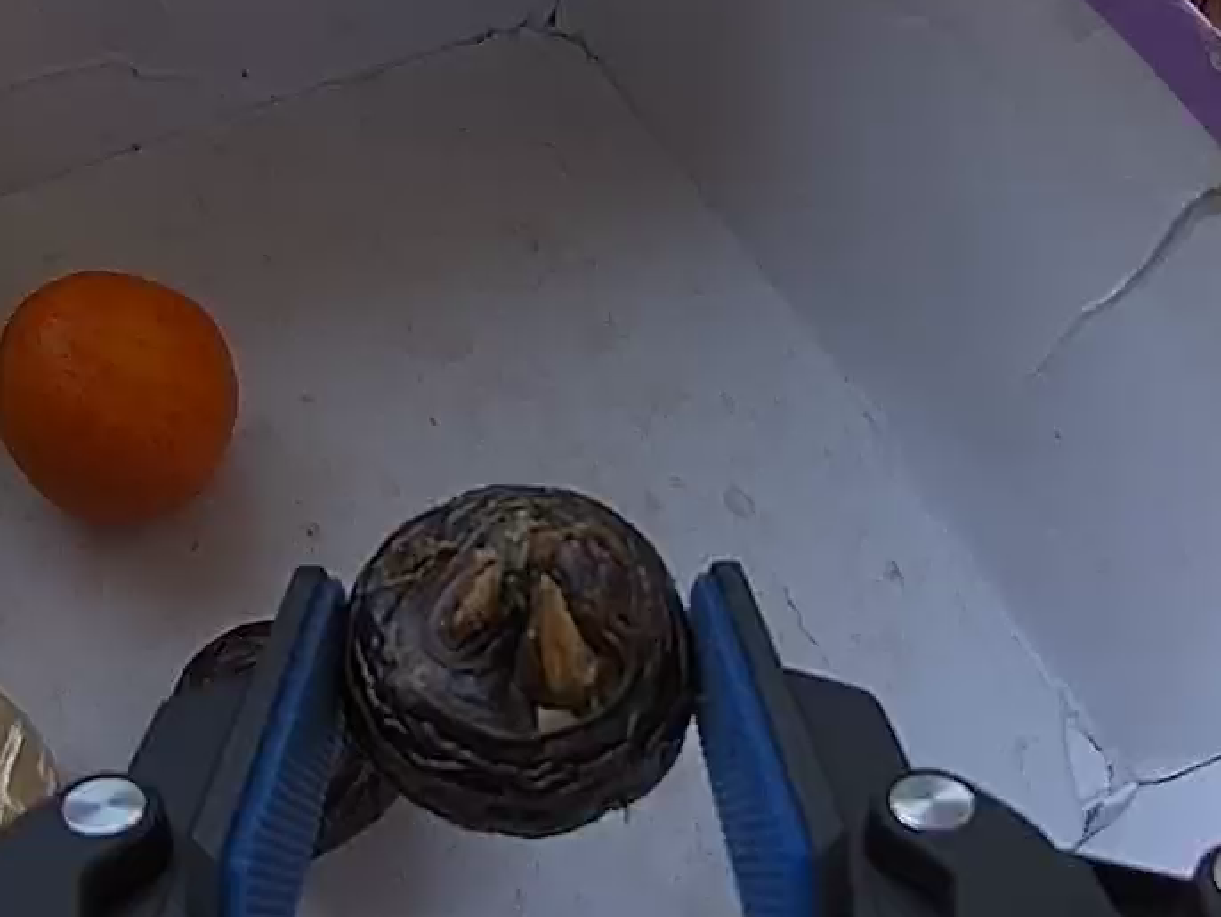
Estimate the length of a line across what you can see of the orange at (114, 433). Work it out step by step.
True span ~ 4.3 cm
Edges: (114, 273), (114, 524)
Span in pixels = 524 - 273 = 251 px
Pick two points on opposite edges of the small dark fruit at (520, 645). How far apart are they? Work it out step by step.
True span ~ 3.7 cm
Edges: (520, 486), (520, 834)
Span in pixels = 834 - 486 = 348 px
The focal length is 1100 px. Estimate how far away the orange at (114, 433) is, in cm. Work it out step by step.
Depth = focal length * true span / span in pixels = 1100 * 4.3 / 251 = 18.8 cm
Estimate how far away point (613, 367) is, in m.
0.232
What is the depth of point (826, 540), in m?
0.218
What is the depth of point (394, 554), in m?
0.118
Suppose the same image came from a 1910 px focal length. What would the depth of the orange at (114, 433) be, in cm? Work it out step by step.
Depth = focal length * true span / span in pixels = 1910 * 4.3 / 251 = 32.7 cm
